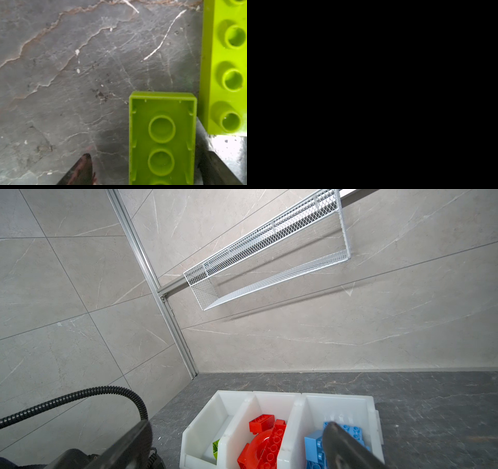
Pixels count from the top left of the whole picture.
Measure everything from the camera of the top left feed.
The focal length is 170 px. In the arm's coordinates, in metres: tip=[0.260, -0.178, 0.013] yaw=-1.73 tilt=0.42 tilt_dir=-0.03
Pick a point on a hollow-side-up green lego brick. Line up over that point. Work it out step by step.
Hollow-side-up green lego brick: at (161, 159)
Where the gripper would land: (147, 167)
Error right in the picture: about 0.008 m
Error up in the picture: about 0.008 m
Picture right, in the arm's axes = (cos(yaw), sin(yaw)) = (cos(-1.73), sin(-1.73)) = (-0.159, -0.987)
Picture up, in the arm's axes = (-sin(yaw), cos(yaw)) = (0.987, -0.159)
Move = error right * picture right + error up * picture up = 0.008 * (-0.159, -0.987) + 0.008 * (0.987, -0.159) = (0.007, -0.009) m
New position = tip + move = (0.260, -0.178) + (0.007, -0.009) = (0.267, -0.187) m
Length of the move = sqrt(0.007^2 + (-0.009)^2) = 0.011 m
Already lined up (within 0.02 m)? 0.011 < 0.02, so yes
